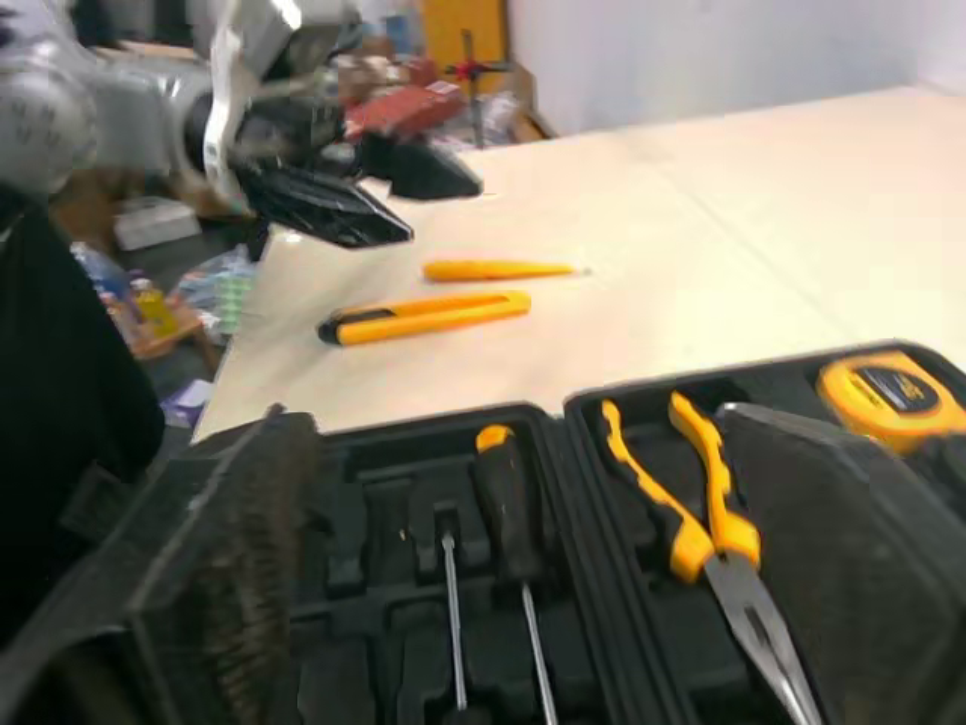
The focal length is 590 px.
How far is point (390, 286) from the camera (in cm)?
44.7
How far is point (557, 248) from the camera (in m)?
0.473
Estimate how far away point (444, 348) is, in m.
0.374
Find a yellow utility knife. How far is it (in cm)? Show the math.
Position in the image: (424, 316)
Endpoints: (318, 333), (530, 299)
Span in pixels = √((530 - 318)² + (333 - 299)²) = 215 px
Actual span ≈ 14.1 cm
Distance from the camera = focal length × actual span / span in pixels = 590 × 14.1 / 215 = 38.7 cm
